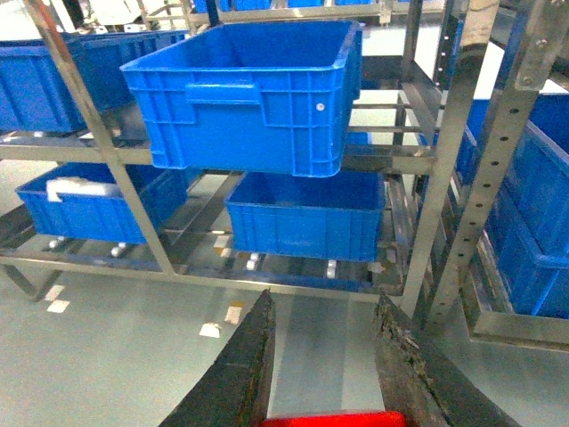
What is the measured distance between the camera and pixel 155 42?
44.41 inches

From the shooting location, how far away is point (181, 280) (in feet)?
3.392

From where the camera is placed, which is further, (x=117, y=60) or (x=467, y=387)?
(x=117, y=60)

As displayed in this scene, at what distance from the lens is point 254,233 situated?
1.021 m

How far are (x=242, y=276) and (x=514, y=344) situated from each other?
0.678 m

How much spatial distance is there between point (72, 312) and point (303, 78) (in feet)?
4.119

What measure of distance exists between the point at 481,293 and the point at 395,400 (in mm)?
847

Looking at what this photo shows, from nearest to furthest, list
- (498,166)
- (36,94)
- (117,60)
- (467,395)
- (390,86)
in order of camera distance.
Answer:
(467,395) → (498,166) → (36,94) → (117,60) → (390,86)

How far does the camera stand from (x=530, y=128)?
2.291 feet

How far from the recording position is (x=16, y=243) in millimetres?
1247

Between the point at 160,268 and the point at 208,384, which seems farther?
the point at 160,268

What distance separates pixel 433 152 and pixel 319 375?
2.378 ft

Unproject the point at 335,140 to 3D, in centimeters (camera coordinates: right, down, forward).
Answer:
(7.7, -11.0, 53.9)

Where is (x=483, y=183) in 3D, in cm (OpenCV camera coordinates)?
(38.2, -5.8, 67.7)

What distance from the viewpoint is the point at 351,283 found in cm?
95.2

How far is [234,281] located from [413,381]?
95.4cm

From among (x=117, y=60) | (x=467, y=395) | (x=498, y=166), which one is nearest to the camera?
(x=467, y=395)

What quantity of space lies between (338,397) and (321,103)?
833 mm

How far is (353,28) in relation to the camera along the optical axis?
73.4cm

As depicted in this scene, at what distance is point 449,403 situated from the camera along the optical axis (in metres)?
0.062

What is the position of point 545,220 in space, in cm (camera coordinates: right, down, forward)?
(48.1, 1.3, 64.3)

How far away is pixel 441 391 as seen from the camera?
6.4cm
